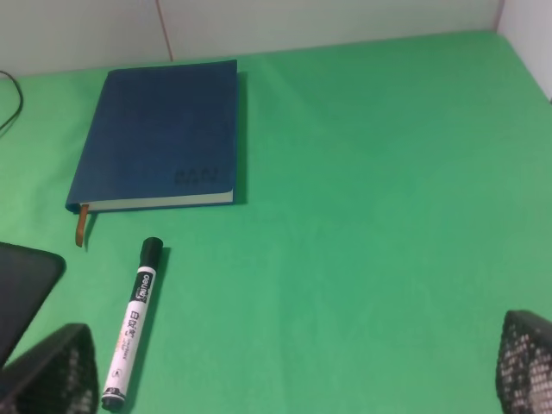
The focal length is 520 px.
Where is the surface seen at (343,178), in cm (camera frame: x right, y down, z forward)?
(6.8, -3.2, 51.0)

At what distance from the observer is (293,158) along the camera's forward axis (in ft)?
1.75

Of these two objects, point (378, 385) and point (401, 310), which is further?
point (401, 310)

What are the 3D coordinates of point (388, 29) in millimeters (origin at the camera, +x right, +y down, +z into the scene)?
(147, -232, 671)

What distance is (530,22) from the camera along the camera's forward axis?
597mm

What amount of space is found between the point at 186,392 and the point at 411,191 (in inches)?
10.61

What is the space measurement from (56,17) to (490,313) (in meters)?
0.58

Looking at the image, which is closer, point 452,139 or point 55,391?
point 55,391

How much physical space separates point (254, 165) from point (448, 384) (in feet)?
0.91

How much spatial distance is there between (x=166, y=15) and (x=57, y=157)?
8.76 inches

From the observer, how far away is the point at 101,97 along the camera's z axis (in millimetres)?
600

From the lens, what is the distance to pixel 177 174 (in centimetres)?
50.5

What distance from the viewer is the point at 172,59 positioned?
68.9cm

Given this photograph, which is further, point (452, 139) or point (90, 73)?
point (90, 73)

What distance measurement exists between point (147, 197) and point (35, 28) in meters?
0.31

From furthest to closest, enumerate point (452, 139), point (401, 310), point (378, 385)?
point (452, 139), point (401, 310), point (378, 385)

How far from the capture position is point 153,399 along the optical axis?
372 millimetres

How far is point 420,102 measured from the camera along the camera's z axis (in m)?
0.58

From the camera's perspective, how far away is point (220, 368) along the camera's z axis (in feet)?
1.26

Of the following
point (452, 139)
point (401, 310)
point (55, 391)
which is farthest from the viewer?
point (452, 139)

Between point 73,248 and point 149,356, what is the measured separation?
0.459 ft

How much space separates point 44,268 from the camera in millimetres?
456

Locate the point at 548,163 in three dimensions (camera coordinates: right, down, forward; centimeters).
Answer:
(26.2, -4.5, 50.2)
